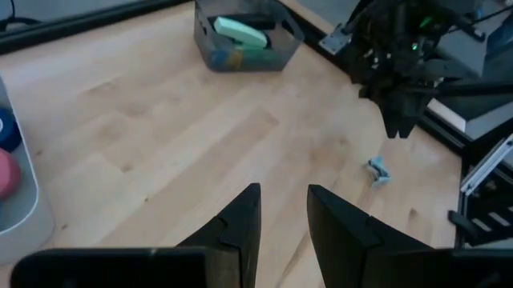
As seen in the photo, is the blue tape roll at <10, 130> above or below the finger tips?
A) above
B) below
A
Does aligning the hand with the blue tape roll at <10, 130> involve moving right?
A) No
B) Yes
A
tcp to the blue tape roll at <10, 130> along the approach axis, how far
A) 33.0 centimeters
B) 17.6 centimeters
B
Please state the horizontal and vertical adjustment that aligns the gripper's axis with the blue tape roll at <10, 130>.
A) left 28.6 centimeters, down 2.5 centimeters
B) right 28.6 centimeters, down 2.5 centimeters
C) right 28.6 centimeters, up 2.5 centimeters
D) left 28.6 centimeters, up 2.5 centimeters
A
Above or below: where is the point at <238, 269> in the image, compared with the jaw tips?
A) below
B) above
A
